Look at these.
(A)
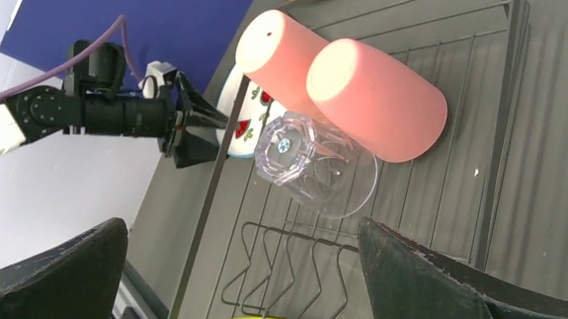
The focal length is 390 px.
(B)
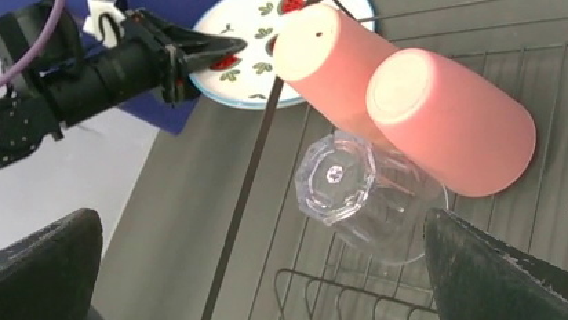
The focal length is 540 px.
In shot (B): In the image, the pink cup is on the right.
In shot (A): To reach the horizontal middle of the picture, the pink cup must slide left.
